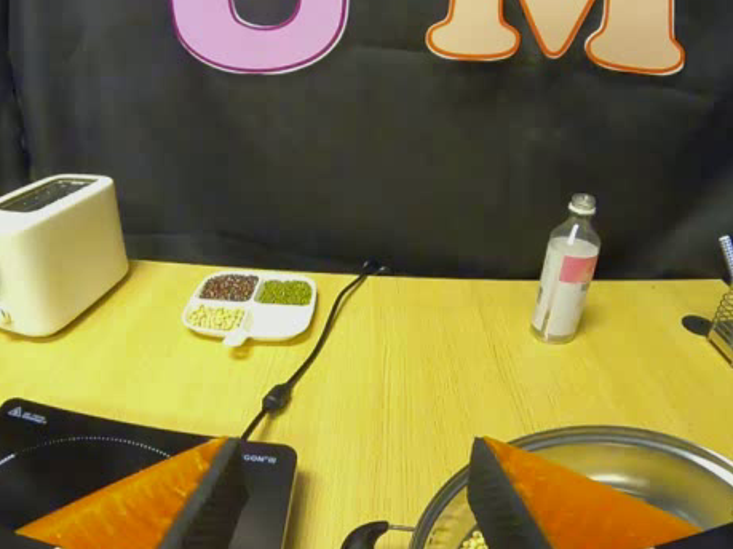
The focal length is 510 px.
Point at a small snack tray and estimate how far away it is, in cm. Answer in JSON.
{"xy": [232, 291], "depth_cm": 59.8}
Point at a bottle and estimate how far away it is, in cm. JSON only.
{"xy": [572, 243], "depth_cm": 50.9}
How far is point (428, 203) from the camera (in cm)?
68.8
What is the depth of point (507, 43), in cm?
56.6
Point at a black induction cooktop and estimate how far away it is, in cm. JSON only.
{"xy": [47, 454], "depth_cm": 29.8}
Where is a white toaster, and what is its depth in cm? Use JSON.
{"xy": [47, 254], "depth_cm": 50.3}
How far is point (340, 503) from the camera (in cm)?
33.7
